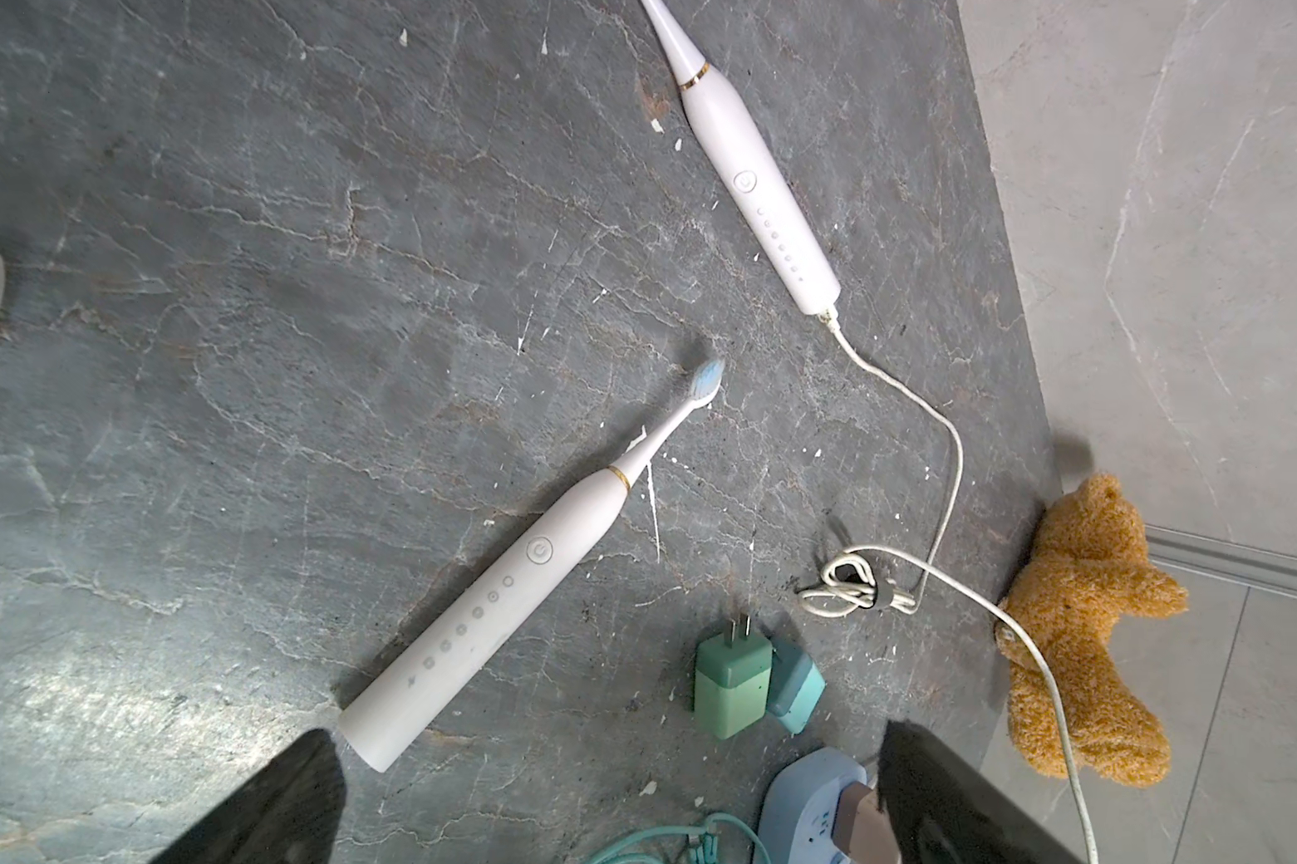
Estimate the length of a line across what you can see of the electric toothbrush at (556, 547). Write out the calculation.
Physical span ~ 20.5 cm
Edges: (354, 750), (719, 385)
Span in the image = sqrt((719 - 354)**2 + (750 - 385)**2) = 516 px
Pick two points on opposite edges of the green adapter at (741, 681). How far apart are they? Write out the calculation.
Physical span ~ 4.4 cm
Edges: (695, 677), (769, 684)
Span in the image = sqrt((769 - 695)**2 + (684 - 677)**2) = 74 px
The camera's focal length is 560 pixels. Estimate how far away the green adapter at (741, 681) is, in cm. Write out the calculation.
Depth = focal length * physical span / span in the image = 560 * 4.4 / 74 = 33.3 cm
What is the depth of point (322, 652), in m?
0.196
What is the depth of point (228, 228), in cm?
16.2
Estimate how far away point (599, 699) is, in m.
0.281
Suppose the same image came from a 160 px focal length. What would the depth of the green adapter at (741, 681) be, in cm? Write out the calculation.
Depth = focal length * physical span / span in the image = 160 * 4.4 / 74 = 9.5 cm
